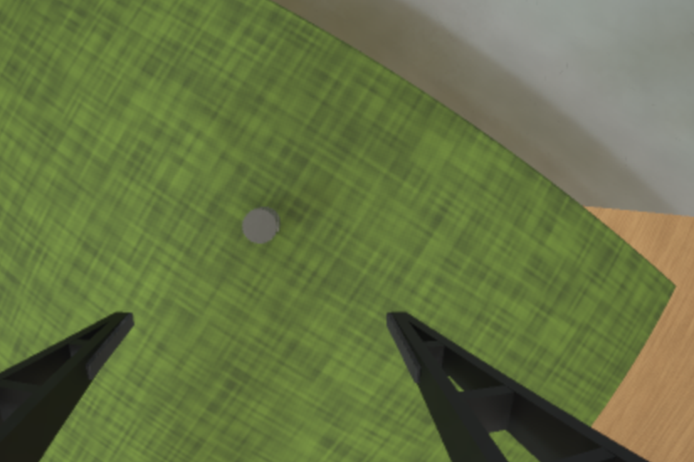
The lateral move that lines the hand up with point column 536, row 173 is 170 millimetres right.
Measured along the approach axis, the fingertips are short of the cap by 122 millimetres.
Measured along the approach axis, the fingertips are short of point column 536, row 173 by 139 millimetres.
